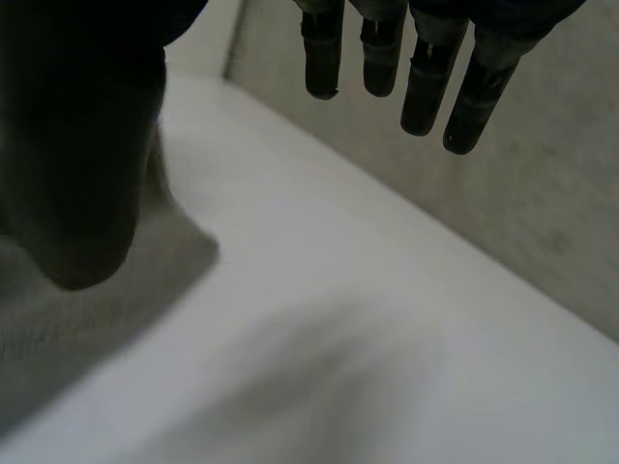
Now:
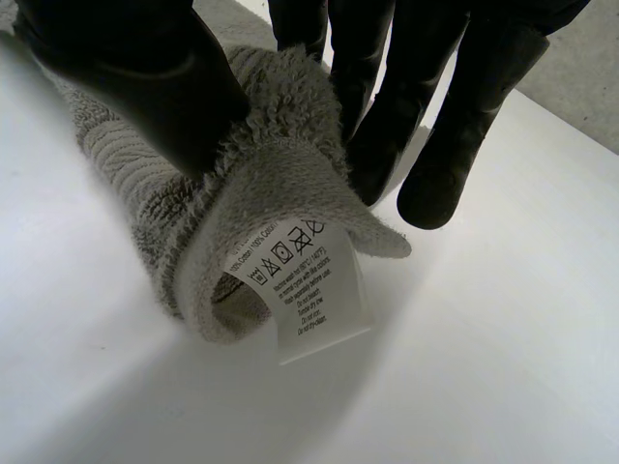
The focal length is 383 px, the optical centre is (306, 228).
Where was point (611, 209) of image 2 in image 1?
out of view
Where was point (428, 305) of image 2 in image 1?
out of view
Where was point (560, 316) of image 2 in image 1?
out of view
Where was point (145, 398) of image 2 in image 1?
out of view
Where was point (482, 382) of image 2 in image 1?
out of view
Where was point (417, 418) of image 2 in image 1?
out of view
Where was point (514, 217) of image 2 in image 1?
out of view
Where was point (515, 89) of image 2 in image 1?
[580, 322]
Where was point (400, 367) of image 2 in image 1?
out of view
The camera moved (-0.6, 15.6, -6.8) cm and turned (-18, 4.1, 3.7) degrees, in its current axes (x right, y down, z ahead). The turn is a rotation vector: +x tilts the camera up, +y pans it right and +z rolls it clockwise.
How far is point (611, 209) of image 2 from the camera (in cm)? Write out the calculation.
Match in image 1: out of view, so can't triangulate
Depth by eye ≈ 45.1 cm
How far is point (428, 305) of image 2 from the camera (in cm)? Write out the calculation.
Match in image 1: out of view, so can't triangulate
Depth by eye ≈ 29.2 cm
